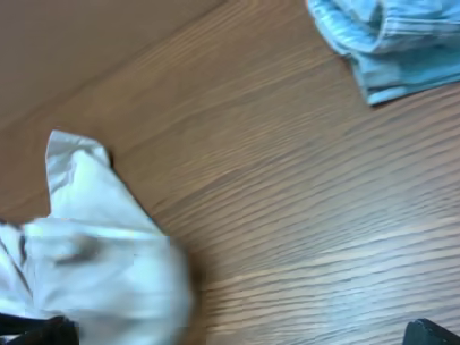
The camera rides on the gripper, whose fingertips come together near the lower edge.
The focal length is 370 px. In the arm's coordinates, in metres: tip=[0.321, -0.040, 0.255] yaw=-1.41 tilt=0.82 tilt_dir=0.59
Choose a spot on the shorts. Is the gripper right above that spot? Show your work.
Shorts: pixel (96, 272)
Going straight down, the gripper lands at: (361, 323)
Offset right in the picture ≈ -0.234 m
Offset up in the picture ≈ 0.045 m
Picture right, in the arm's axes = (cos(yaw), sin(yaw)) = (cos(-1.41), sin(-1.41)) = (0.160, -0.987)
Picture up, in the arm's axes = (-sin(yaw), cos(yaw)) = (0.987, 0.160)
Move = offset right × picture right + offset up × picture up = -0.234 × (0.160, -0.987) + 0.045 × (0.987, 0.160) = (0.007, 0.238) m
New position = tip + move = (0.321, -0.040) + (0.007, 0.238) = (0.328, 0.198) m
Distance to move = √(0.007² + 0.238²) = 0.238 m
Lined up (within 0.02 m)? 0.238 ≥ 0.02, so no
